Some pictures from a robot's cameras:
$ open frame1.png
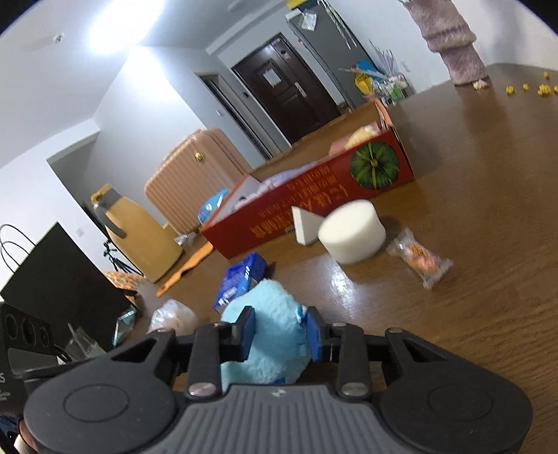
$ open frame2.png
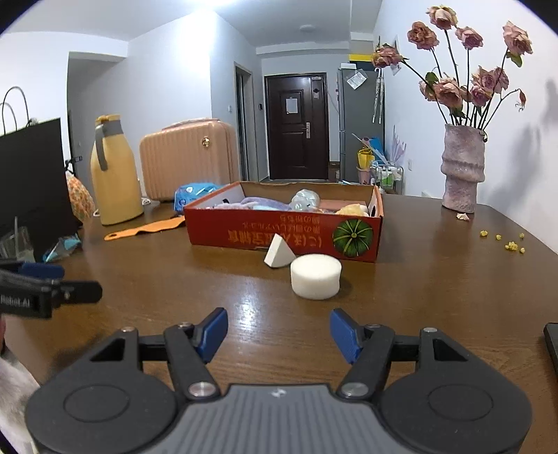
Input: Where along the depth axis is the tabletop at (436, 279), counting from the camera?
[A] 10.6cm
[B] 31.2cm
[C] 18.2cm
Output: [B] 31.2cm
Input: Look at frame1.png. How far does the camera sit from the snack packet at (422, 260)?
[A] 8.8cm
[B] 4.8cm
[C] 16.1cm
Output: [C] 16.1cm
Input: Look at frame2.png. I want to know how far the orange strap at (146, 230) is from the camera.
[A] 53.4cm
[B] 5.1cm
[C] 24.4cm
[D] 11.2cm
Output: [A] 53.4cm
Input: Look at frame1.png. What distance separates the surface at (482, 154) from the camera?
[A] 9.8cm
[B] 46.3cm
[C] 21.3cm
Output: [C] 21.3cm
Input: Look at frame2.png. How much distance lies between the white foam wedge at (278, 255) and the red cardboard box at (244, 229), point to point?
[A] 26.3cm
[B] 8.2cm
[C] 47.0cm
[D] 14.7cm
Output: [B] 8.2cm
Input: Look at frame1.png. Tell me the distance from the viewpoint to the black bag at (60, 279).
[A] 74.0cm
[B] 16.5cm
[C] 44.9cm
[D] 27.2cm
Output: [C] 44.9cm
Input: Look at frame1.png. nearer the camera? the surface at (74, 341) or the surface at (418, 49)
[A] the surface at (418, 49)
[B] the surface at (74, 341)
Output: [B] the surface at (74, 341)
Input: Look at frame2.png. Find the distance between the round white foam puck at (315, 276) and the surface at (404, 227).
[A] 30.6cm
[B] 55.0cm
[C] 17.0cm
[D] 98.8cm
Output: [A] 30.6cm
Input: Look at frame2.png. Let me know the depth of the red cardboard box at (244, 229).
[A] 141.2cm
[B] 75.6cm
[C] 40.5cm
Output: [C] 40.5cm
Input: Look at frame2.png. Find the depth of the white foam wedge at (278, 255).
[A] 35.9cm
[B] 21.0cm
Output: [A] 35.9cm
